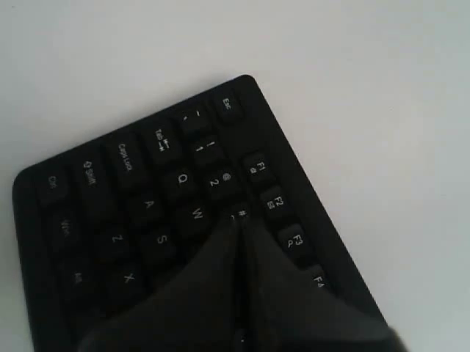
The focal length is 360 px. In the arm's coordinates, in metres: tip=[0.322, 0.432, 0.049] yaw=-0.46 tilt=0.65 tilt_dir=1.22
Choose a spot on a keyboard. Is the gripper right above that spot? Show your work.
Keyboard: at (116, 212)
Going straight down, the gripper lands at: (244, 265)
Gap right in the picture ~ -0.061 m
Gap up in the picture ~ 0.023 m
Picture right, in the arm's axes = (cos(yaw), sin(yaw)) = (cos(-0.46), sin(-0.46)) = (0.896, -0.444)
Picture up, in the arm's axes = (-sin(yaw), cos(yaw)) = (0.444, 0.896)
Move = gap right * picture right + gap up * picture up = -0.061 * (0.896, -0.444) + 0.023 * (0.444, 0.896) = (-0.044, 0.048) m
Target = tip + move = (0.322, 0.432) + (-0.044, 0.048) = (0.278, 0.480) m
Length of the move = sqrt((-0.044)**2 + 0.048**2) = 0.065 m
Lined up (within 0.02 m)? 0.065 >= 0.02, so no
